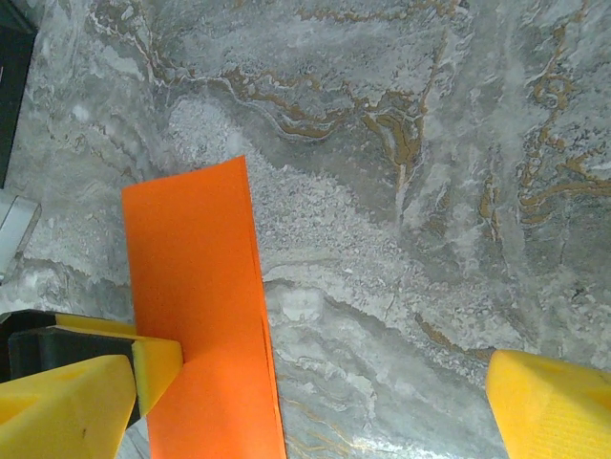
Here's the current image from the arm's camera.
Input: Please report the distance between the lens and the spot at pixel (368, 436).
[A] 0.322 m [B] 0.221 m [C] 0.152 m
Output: C
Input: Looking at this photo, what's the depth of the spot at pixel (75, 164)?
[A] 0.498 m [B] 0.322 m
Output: B
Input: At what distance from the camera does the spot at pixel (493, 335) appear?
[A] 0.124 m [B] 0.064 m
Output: A
